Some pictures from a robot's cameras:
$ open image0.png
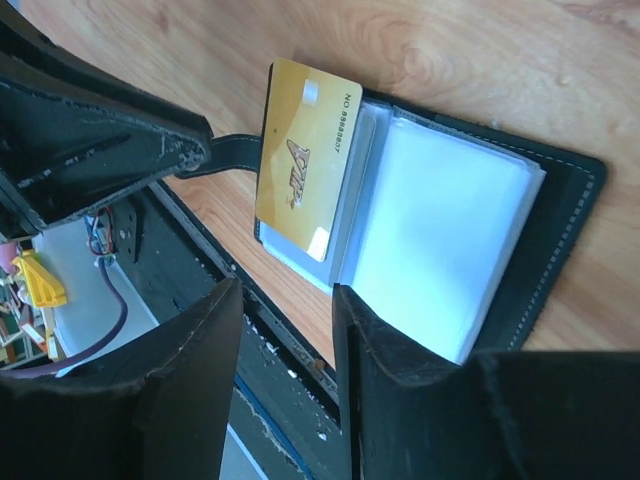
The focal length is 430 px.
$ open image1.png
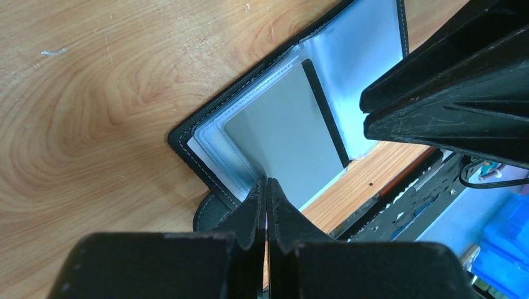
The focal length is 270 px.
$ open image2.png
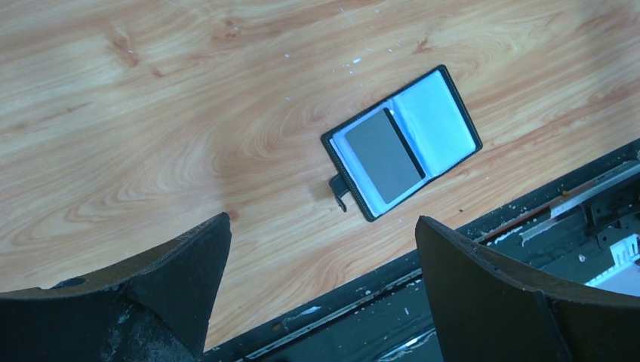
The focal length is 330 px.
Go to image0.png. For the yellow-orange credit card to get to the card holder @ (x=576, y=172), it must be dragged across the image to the right.
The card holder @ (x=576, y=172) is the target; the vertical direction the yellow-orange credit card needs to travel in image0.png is down.
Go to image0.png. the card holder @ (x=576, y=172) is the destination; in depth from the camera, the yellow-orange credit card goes closer
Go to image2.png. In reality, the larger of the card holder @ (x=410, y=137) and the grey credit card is the card holder.
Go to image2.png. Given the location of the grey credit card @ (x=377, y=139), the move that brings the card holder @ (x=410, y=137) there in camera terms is 36 millimetres left, 4 millimetres down and 9 millimetres back.
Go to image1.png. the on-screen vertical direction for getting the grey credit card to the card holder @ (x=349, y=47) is up
